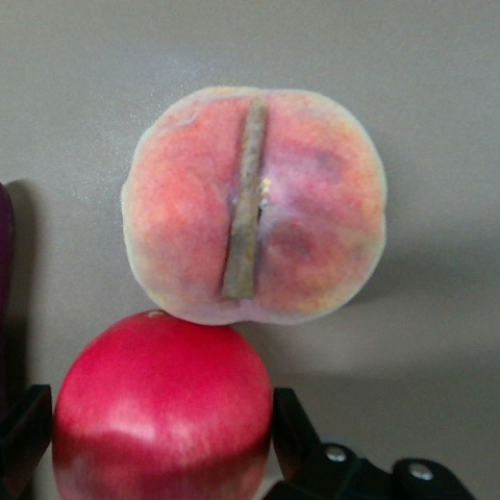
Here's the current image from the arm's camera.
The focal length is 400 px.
Query: need to line the fingers up with the peach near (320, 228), which way, left or right? Answer in JSON.
Result: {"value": "right"}
Query: Say whether the round red pomegranate near (163, 406) is less than 7.6 cm from the pincer tips. Answer in JSON.
Result: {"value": true}
Query: From the camera's perspective on the wrist, up or down to point at the peach? Answer in JSON.
Result: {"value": "up"}
